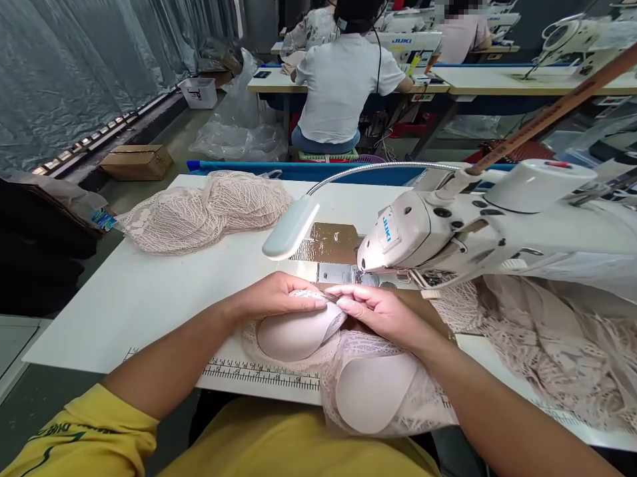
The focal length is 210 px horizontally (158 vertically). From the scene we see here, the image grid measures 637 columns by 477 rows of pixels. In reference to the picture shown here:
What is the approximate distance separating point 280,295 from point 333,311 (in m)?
0.081

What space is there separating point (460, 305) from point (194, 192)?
1.648ft

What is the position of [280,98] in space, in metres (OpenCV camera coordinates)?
(-0.247, -1.183, 1.307)

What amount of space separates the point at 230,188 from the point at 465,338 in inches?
18.69

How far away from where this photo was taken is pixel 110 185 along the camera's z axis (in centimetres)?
141.6

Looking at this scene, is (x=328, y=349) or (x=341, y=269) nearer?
(x=328, y=349)

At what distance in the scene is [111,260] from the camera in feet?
1.013

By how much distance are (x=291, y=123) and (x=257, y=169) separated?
44.92 inches

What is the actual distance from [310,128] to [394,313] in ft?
3.547

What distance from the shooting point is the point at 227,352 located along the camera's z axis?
25.7cm

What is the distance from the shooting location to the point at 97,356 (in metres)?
0.216

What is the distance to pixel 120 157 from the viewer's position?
141.3cm

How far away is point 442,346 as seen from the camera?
244 millimetres

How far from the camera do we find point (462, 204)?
197 millimetres

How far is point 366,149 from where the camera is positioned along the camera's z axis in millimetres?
1978

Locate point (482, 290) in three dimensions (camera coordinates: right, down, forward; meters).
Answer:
(0.253, 0.110, 0.384)

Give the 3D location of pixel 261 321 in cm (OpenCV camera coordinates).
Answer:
(-7.8, 15.1, 27.4)

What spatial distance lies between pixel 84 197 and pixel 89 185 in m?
0.673

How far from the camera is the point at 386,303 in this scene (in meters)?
0.261
